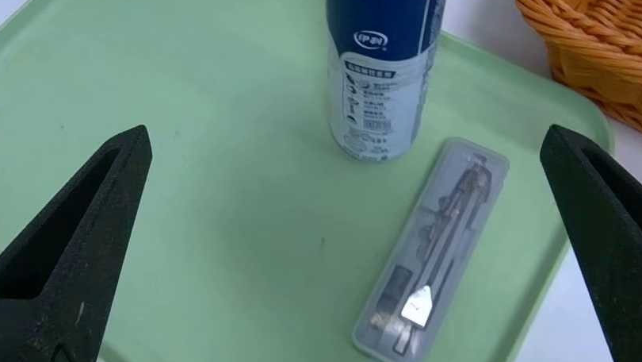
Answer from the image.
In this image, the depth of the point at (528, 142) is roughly 30.0 centimeters.
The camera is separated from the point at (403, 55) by 20.4 centimeters.
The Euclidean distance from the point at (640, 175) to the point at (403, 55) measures 17.5 centimeters.
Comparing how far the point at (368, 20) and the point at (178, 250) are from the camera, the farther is the point at (178, 250).
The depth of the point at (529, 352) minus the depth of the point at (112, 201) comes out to 16.4 centimeters.
